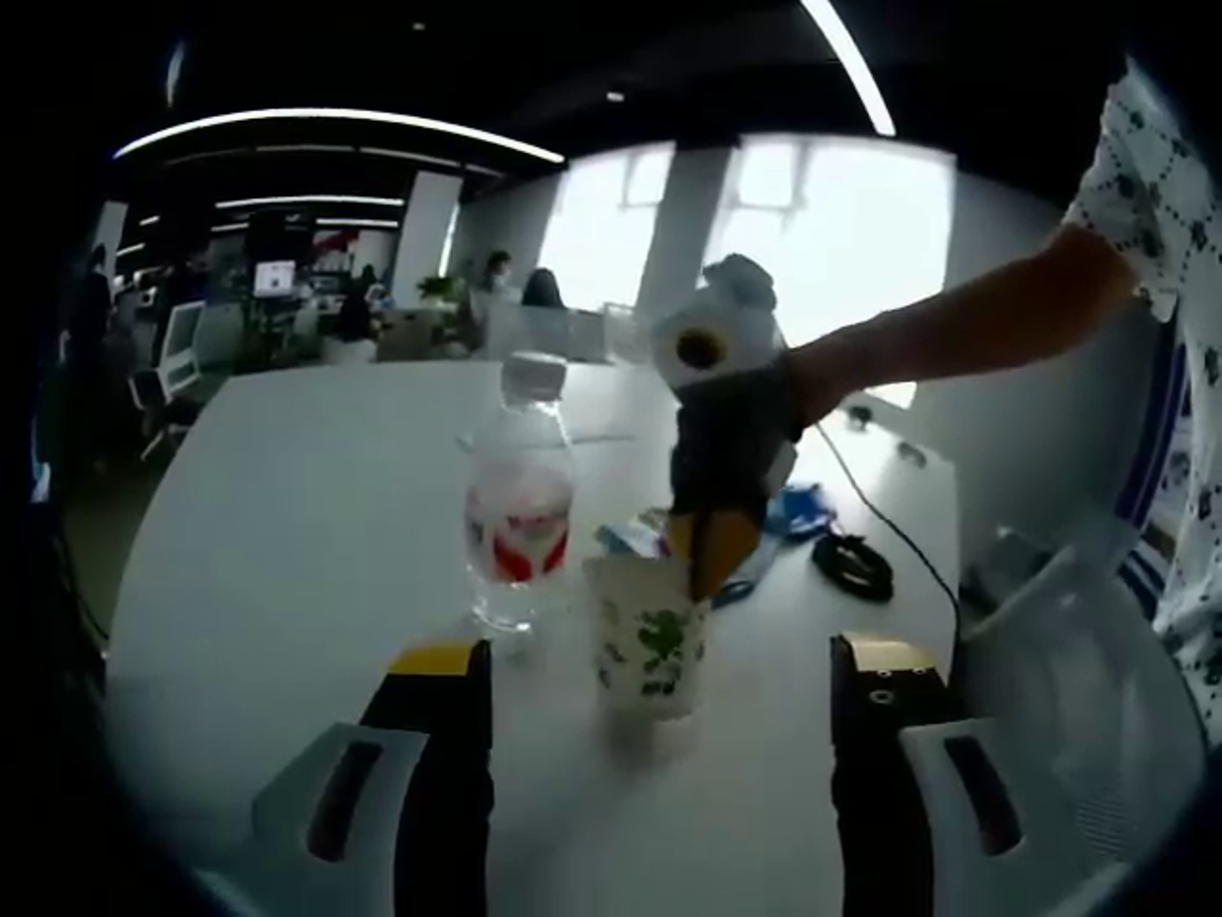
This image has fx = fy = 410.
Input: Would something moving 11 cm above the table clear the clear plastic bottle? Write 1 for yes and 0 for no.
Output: 0
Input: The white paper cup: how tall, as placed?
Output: 9.3 cm
